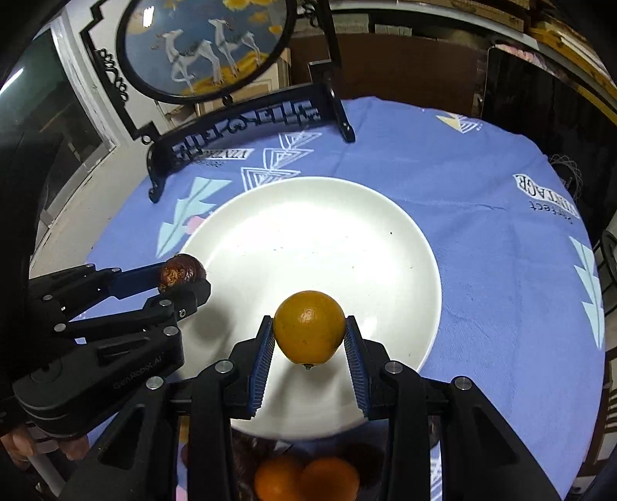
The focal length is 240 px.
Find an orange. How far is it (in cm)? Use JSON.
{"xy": [309, 320], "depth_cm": 10.0}
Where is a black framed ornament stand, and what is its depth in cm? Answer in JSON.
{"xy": [305, 105], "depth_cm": 35.7}
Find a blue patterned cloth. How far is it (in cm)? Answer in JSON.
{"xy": [502, 212], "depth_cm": 21.9}
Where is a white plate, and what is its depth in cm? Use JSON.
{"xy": [335, 237], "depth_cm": 24.0}
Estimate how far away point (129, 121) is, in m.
0.285
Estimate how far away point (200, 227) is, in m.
0.243
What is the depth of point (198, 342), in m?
0.198
